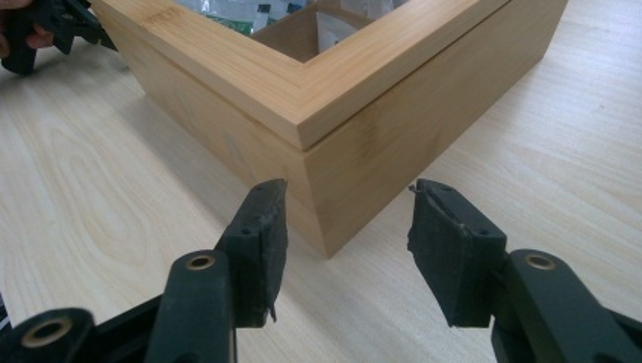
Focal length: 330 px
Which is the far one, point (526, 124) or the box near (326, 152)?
point (526, 124)

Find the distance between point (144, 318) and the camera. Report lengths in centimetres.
6.1

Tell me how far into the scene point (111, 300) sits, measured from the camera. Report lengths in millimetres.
164

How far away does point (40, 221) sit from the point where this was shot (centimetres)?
20.4

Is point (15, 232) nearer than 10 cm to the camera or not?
No.

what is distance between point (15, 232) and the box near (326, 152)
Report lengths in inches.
8.4

